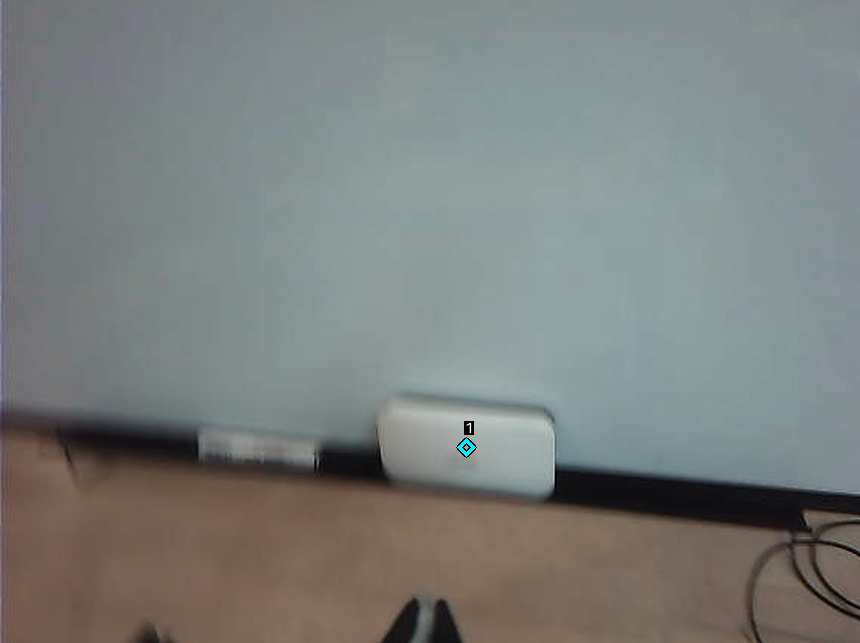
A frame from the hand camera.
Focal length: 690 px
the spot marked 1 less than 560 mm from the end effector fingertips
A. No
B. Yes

B

